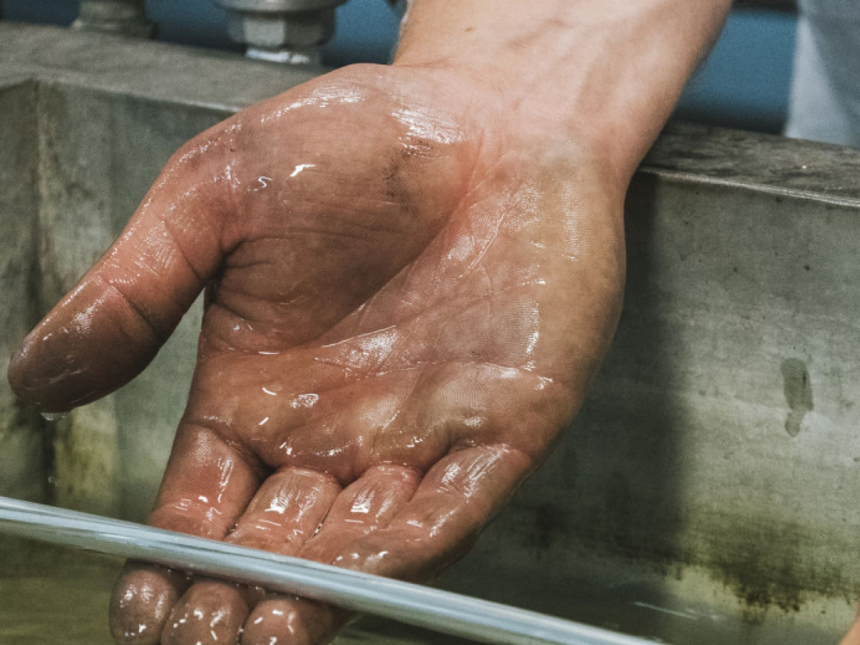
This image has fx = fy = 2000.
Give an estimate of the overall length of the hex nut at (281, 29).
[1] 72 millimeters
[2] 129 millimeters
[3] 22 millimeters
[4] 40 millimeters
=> 4
